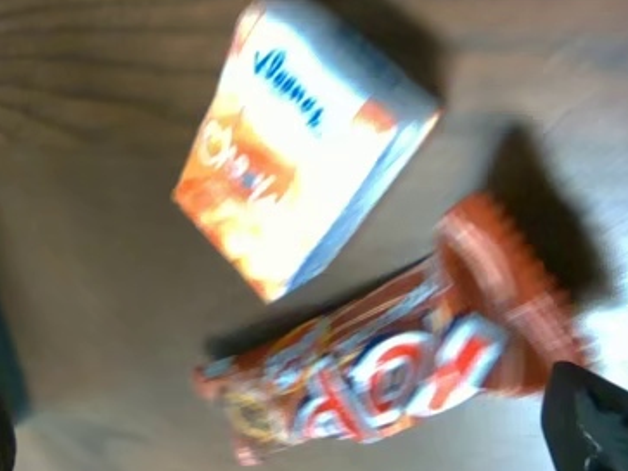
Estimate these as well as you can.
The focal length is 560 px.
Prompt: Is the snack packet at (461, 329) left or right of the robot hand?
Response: It's right for the snack packet at (461, 329).

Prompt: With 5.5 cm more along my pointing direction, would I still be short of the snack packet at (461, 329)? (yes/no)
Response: no

